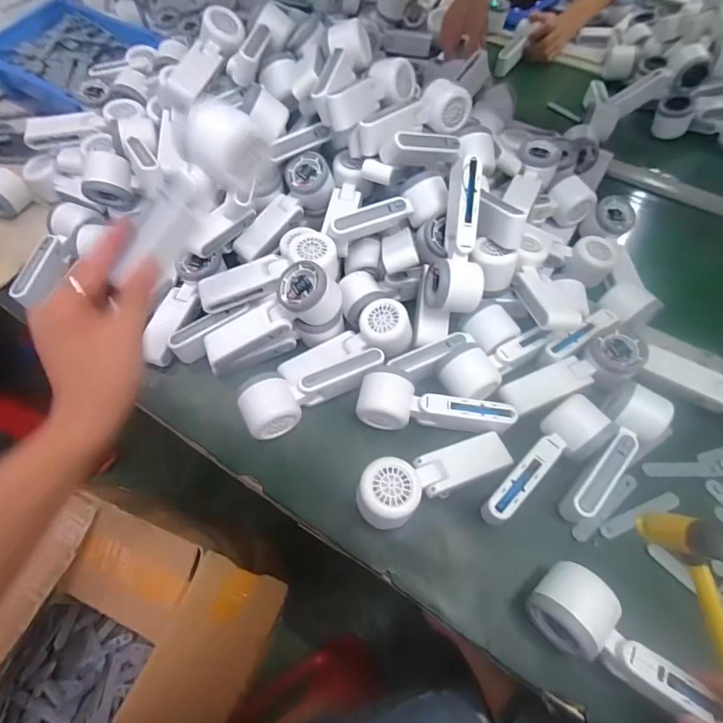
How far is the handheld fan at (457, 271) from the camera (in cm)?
46.5
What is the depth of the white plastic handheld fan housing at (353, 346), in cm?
49.3
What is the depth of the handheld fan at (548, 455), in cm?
41.5
